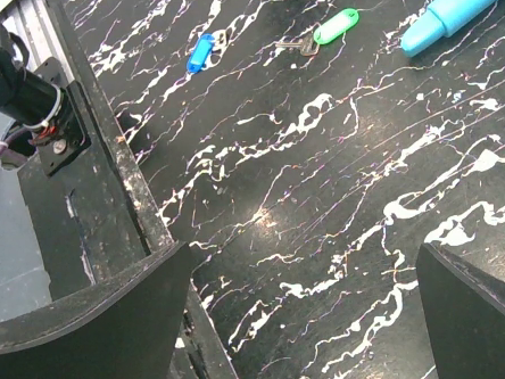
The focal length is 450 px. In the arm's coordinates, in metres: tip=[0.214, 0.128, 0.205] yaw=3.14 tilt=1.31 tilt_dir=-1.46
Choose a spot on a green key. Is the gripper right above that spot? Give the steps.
Green key: at (336, 25)
Where the gripper would land: (413, 329)
Offset right in the picture ~ -0.044 m
Offset up in the picture ~ 0.286 m
Picture right, in the arm's axes = (cos(yaw), sin(yaw)) = (cos(3.14), sin(3.14)) = (-1.000, 0.002)
Picture up, in the arm's axes = (-sin(yaw), cos(yaw)) = (-0.002, -1.000)
Move = offset right * picture right + offset up * picture up = -0.044 * (-1.000, 0.002) + 0.286 * (-0.002, -1.000) = (0.043, -0.286) m
Target = tip + move = (0.214, 0.128) + (0.043, -0.286) = (0.257, -0.158) m
Length of the move = sqrt(0.043**2 + (-0.286)**2) = 0.289 m
Lined up (within 0.02 m)? 0.289 >= 0.02, so no
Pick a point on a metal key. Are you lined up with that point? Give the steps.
Metal key: at (308, 47)
Where the gripper would land: (413, 329)
Offset right in the picture ~ -0.075 m
Offset up in the picture ~ 0.273 m
Picture right, in the arm's axes = (cos(yaw), sin(yaw)) = (cos(3.14), sin(3.14)) = (-1.000, 0.002)
Picture up, in the arm's axes = (-sin(yaw), cos(yaw)) = (-0.002, -1.000)
Move = offset right * picture right + offset up * picture up = -0.075 * (-1.000, 0.002) + 0.273 * (-0.002, -1.000) = (0.074, -0.273) m
Target = tip + move = (0.214, 0.128) + (0.074, -0.273) = (0.288, -0.145) m
Length of the move = sqrt(0.074**2 + (-0.273)**2) = 0.283 m
Lined up (within 0.02 m)? 0.283 >= 0.02, so no
